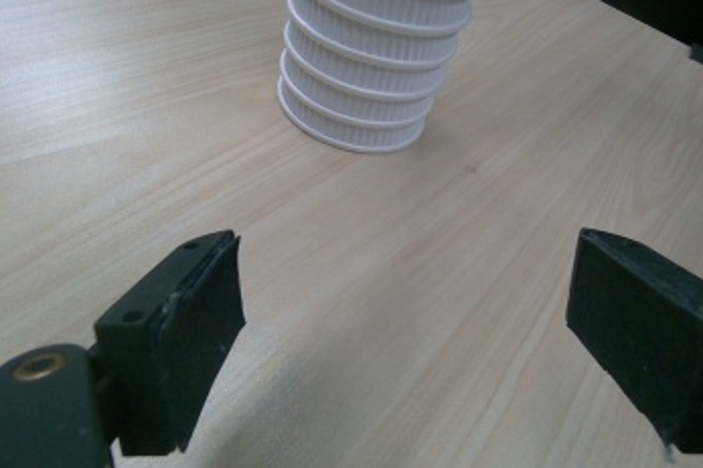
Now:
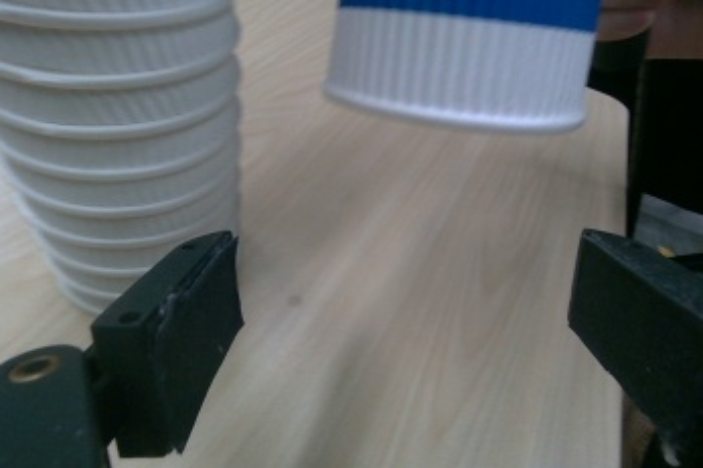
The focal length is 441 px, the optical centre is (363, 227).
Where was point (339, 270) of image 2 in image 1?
[506, 158]
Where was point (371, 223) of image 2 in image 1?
[534, 131]
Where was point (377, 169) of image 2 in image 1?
[538, 92]
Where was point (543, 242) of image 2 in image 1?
[694, 186]
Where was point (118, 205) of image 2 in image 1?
[391, 18]
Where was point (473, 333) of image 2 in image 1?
[625, 235]
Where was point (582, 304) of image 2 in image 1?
on the gripper
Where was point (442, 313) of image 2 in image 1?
[598, 213]
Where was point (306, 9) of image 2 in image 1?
out of view
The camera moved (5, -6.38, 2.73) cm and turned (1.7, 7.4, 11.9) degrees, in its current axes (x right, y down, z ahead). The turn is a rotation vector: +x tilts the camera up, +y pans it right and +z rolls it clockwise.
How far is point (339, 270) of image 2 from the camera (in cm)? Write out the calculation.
Same point in image 1: (506, 158)
Lens distortion: small
With the camera's turn undone = (506, 158) rotated by (-1.7, -7.4, -11.9) degrees = (430, 152)
Disparity in y = 152 − 270 = -118 px
Pixels from centre = 152 − 227 = -75 px
Depth = (focal length × move down − pixels from centre × move ahead) / disparity = (441 × (-6.38) − (-75) × 2.73) / (-118) = (-2813.58 − (-204.75)) / (-118) = -2608.83 / (-118) = 22.1 cm
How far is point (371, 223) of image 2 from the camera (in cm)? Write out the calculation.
Same point in image 1: (534, 131)
Lens distortion: small
With the camera's turn undone = (534, 131) rotated by (-1.7, -7.4, -11.9) degrees = (450, 122)
Disparity in y = 122 − 223 = -101 px
Pixels from centre = 122 − 227 = -105 px
Depth = (focal length × move down − pixels from centre × move ahead) / disparity = (441 × (-6.38) − (-105) × 2.73) / (-101) = (-2813.58 − (-286.65)) / (-101) = -2526.93 / (-101) = 25.0 cm
